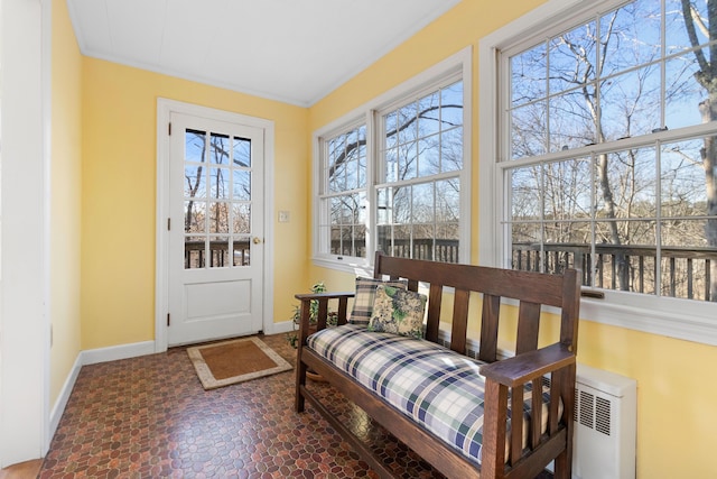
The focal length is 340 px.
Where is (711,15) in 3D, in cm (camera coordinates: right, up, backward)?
(137, 87, -132)

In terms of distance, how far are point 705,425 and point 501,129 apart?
5.25ft

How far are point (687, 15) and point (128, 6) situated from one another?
3.09 meters

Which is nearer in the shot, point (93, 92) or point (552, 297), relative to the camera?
point (552, 297)

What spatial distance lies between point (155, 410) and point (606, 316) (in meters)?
2.58

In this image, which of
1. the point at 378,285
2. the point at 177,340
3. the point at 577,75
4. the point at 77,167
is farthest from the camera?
the point at 177,340

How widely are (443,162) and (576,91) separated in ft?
2.81

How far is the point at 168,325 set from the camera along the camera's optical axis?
3.20 m

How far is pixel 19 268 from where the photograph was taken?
5.52 ft

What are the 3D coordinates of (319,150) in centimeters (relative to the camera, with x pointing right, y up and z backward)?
(-44, 101, -385)

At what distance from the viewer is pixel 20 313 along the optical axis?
66.4 inches

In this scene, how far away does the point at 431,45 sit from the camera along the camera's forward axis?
7.77 feet

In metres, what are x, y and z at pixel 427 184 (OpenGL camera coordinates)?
(0.51, 0.41, -2.50)

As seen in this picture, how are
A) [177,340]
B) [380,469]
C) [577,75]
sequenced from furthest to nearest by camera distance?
[177,340] → [577,75] → [380,469]

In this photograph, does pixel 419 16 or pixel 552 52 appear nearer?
pixel 552 52

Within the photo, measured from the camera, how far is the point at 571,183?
172 centimetres

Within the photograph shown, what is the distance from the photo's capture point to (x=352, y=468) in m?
1.63

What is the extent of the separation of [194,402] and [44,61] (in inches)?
83.4

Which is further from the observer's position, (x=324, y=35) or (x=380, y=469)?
(x=324, y=35)

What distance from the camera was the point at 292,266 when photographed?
12.7 ft

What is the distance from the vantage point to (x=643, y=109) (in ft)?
4.87

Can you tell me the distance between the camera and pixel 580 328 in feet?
5.33

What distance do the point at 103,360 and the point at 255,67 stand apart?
289 centimetres
